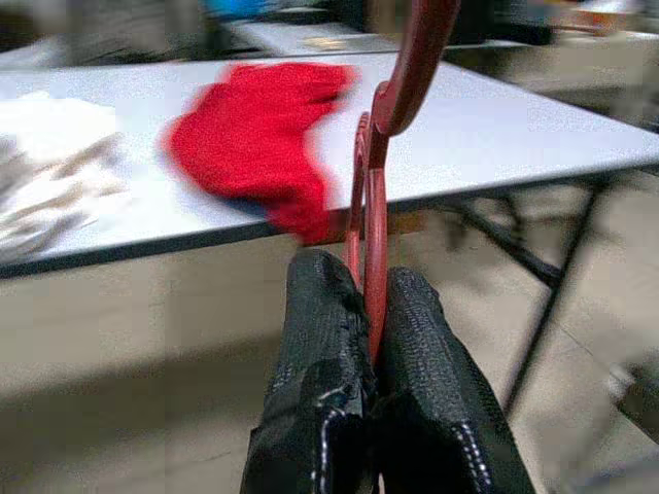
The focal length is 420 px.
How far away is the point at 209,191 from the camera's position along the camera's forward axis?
361 mm

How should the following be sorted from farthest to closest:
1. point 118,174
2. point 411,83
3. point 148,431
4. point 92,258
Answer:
1. point 148,431
2. point 118,174
3. point 92,258
4. point 411,83

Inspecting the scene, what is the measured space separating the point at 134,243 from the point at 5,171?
11.7cm

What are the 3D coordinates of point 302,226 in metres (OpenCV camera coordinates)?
(-0.021, -0.012, 0.301)

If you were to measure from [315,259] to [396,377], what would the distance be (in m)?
0.03

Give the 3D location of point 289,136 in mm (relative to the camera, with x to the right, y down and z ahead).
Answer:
(-45, -114, 441)

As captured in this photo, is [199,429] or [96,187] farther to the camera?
[199,429]

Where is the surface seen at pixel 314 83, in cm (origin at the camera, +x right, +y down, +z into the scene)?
(-2.7, -24.3, 63.5)

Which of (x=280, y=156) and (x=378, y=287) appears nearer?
(x=378, y=287)

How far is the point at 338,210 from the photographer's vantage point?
35.9 cm

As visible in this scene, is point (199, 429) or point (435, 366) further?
point (199, 429)

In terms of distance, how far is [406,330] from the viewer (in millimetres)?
68

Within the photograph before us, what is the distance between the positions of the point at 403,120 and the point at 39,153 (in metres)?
0.36

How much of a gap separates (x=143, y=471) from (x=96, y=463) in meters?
0.10

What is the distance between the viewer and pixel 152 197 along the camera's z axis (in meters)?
0.36

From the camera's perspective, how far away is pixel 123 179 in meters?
0.39

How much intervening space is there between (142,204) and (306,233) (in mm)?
153

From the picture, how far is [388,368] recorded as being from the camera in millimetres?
65

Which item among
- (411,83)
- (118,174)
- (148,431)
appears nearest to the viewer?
(411,83)

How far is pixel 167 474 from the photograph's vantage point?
83.4 cm

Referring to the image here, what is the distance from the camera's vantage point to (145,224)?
0.33 meters

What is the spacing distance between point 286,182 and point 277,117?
0.591 ft

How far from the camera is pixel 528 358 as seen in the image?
2.467 feet
